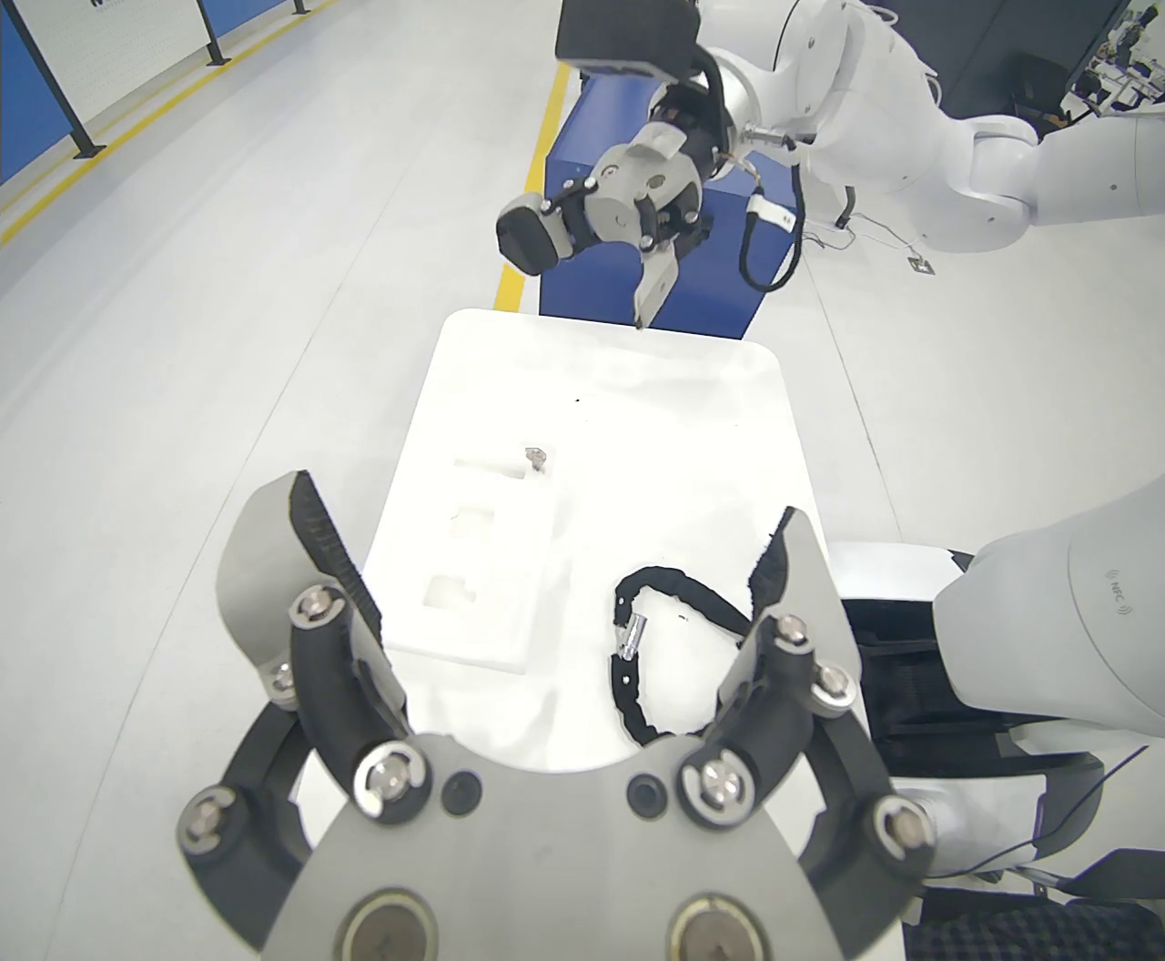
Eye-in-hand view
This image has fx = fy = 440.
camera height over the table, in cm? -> 51.2cm
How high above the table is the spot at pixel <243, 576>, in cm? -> 42.8cm
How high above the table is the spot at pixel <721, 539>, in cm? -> 0.0cm
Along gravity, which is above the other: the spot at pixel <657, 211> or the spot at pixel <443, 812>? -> The spot at pixel <443, 812>
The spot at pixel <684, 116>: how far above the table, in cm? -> 41.4cm
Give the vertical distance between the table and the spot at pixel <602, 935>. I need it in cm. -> 44.6cm
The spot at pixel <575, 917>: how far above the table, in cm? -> 44.5cm
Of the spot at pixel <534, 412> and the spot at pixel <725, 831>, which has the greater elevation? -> The spot at pixel <725, 831>
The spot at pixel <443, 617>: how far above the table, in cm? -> 3.4cm
